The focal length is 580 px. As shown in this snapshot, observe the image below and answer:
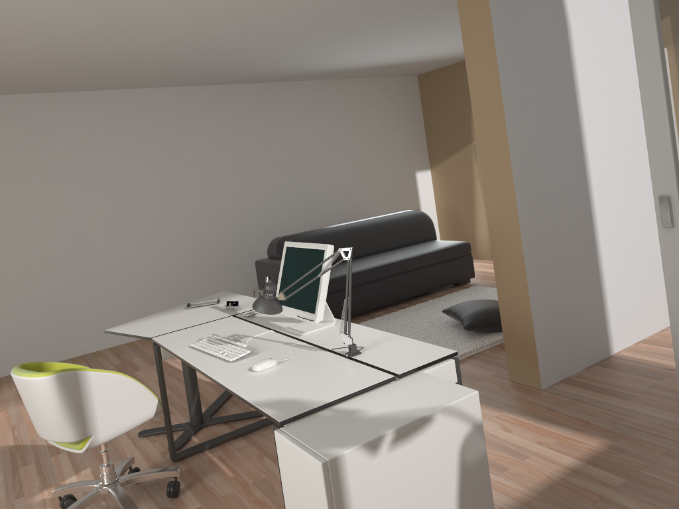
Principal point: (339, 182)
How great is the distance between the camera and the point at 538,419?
123 inches

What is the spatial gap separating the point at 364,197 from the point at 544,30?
4324 mm

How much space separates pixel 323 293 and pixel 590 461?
4.69 feet

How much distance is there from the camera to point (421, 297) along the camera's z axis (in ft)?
20.2

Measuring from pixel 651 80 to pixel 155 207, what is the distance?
4.97 m

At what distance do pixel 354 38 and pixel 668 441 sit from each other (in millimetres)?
3853

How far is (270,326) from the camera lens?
3.14 metres

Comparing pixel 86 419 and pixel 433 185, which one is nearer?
pixel 86 419

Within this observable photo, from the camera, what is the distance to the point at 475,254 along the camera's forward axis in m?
7.84

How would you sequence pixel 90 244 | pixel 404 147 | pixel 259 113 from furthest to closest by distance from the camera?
pixel 404 147, pixel 259 113, pixel 90 244

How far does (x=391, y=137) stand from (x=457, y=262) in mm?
2302

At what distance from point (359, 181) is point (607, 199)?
407cm

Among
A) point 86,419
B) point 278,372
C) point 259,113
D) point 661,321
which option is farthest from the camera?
point 259,113

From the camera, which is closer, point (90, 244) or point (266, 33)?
point (266, 33)

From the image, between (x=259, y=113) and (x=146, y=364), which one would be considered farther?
(x=259, y=113)

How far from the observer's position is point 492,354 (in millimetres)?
4181

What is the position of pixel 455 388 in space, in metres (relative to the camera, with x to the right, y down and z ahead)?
(0.40, 0.71, 2.01)

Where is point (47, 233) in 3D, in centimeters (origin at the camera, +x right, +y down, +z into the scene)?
(-285, 50, 570)

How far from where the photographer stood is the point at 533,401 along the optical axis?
11.0 feet

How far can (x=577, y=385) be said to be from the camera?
3.47 m

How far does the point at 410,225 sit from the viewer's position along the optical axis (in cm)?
686

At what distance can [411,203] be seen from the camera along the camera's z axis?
8.15 meters

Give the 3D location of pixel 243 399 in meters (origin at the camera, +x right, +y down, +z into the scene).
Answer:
(-0.35, 0.80, 2.15)
